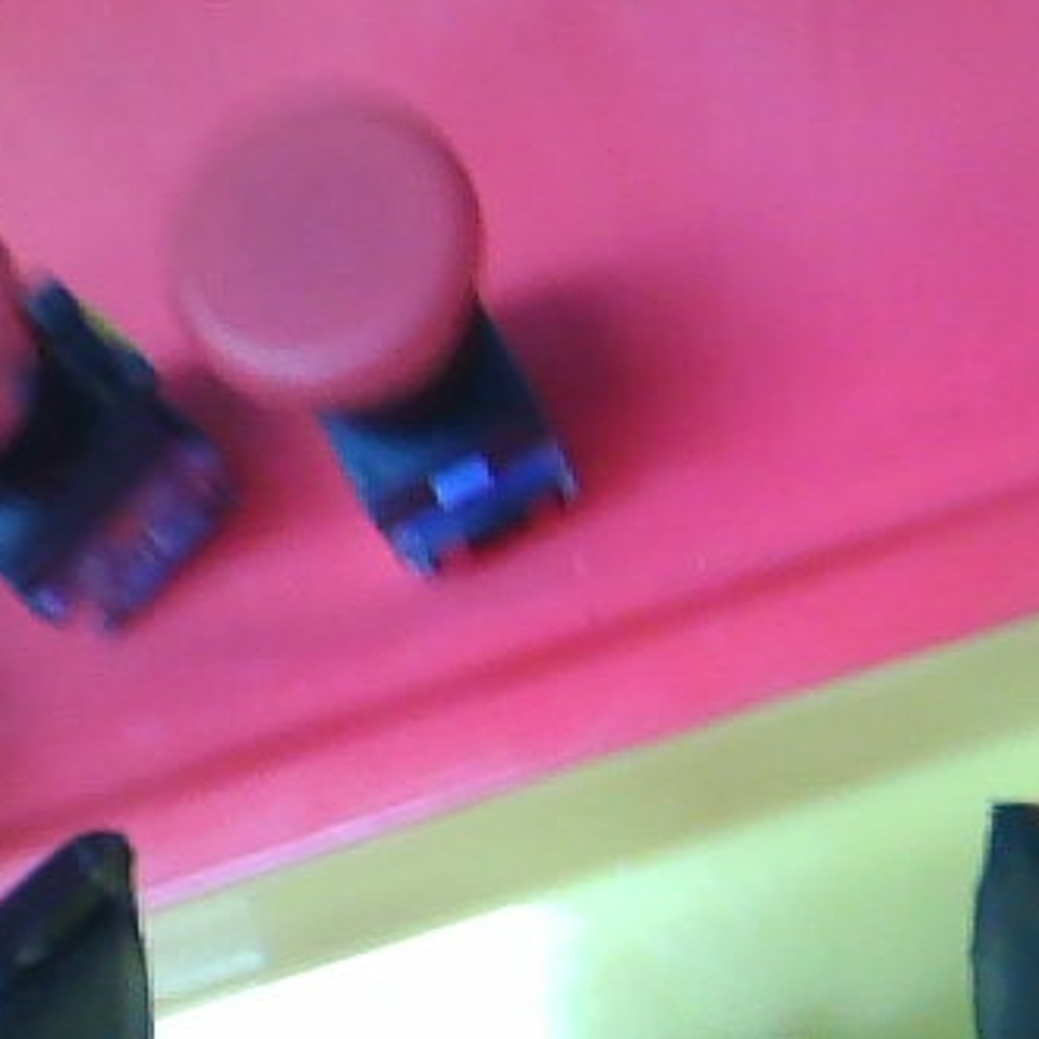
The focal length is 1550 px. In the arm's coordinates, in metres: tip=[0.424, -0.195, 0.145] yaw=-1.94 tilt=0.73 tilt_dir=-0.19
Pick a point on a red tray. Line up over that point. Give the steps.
Red tray: pixel (1031, 203)
Where the gripper would land: (714, 1015)
Error right in the picture: about 0.060 m
Error up in the picture: about 0.126 m
Picture right, in the arm's axes = (cos(yaw), sin(yaw)) = (cos(-1.94), sin(-1.94)) = (-0.361, -0.933)
Picture up, in the arm's axes = (-sin(yaw), cos(yaw)) = (0.933, -0.361)
Move = error right * picture right + error up * picture up = 0.060 * (-0.361, -0.933) + 0.126 * (0.933, -0.361) = (0.096, -0.101) m
New position = tip + move = (0.424, -0.195) + (0.096, -0.101) = (0.520, -0.296) m
Length of the move = sqrt(0.096^2 + (-0.101)^2) = 0.139 m
Already lined up (within 0.02 m)? 0.139 >= 0.02, so no
